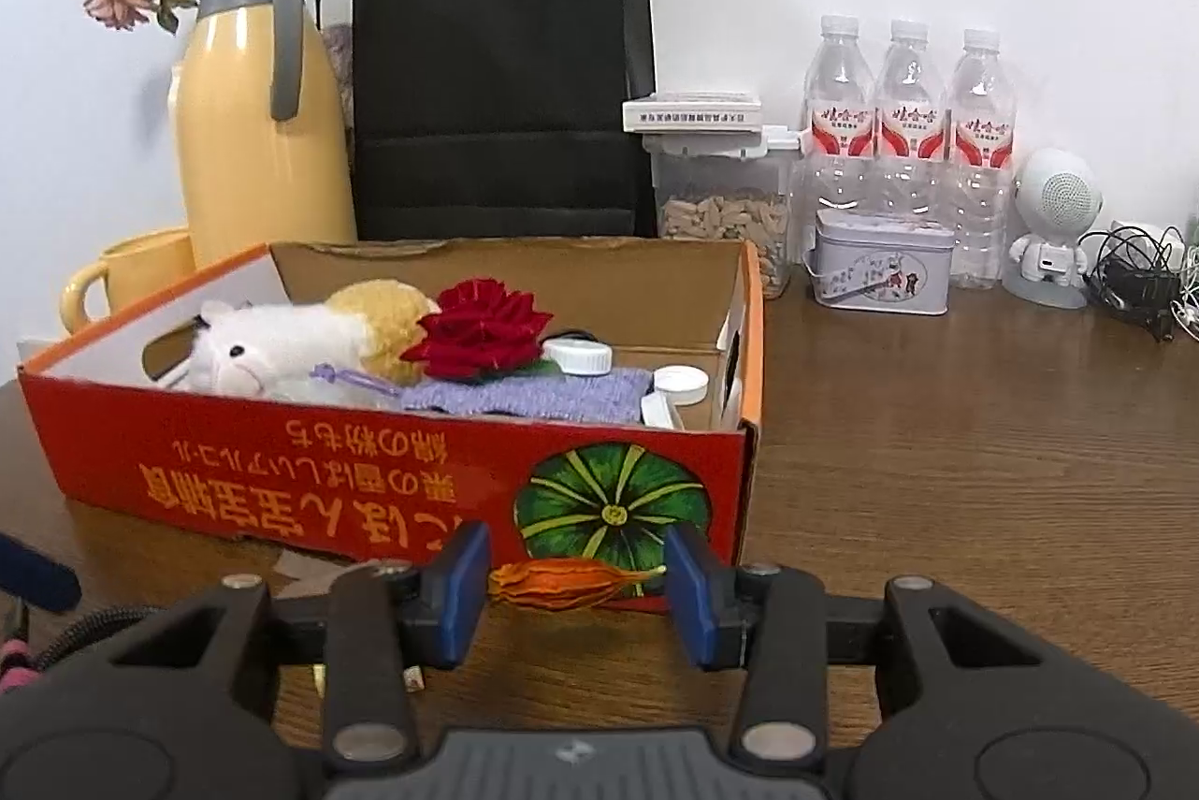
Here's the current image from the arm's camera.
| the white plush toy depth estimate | 27.4 cm. |
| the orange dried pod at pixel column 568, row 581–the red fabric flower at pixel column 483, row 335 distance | 12.6 cm. |
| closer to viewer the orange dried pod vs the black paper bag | The orange dried pod. |
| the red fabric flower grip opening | 5.0 cm. |
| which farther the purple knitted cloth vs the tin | The tin. |
